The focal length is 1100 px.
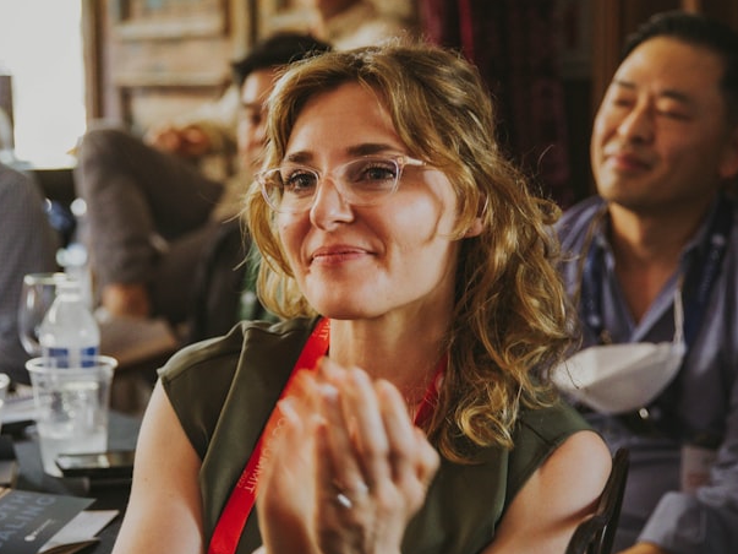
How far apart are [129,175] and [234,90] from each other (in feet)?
1.83

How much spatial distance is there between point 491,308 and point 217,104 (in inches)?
112

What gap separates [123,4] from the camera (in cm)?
448

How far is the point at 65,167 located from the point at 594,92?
2.16 m

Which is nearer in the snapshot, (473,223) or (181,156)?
(473,223)

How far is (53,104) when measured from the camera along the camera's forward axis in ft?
19.7

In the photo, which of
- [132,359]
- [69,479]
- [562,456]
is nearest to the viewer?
[562,456]

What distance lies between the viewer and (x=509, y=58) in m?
2.89

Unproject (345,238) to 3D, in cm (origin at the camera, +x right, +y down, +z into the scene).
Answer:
(-2, -4, 114)

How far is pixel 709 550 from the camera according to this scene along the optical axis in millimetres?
1704

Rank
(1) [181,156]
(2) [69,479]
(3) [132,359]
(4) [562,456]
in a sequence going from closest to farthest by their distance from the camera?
1. (4) [562,456]
2. (2) [69,479]
3. (3) [132,359]
4. (1) [181,156]

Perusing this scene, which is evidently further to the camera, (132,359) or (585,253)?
(132,359)

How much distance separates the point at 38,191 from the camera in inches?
100

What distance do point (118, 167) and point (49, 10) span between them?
302 centimetres

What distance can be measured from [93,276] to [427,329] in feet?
9.13

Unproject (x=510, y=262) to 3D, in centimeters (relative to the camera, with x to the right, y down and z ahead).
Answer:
(16, -2, 127)

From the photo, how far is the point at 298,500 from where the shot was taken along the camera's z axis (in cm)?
87

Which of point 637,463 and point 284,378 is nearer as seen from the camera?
point 284,378

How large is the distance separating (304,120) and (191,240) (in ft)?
7.08

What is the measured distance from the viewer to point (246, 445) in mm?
1187

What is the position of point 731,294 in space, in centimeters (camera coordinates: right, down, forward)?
(61, 3, 190)

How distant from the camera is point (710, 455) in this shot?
6.03 ft

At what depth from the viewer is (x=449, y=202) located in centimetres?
120
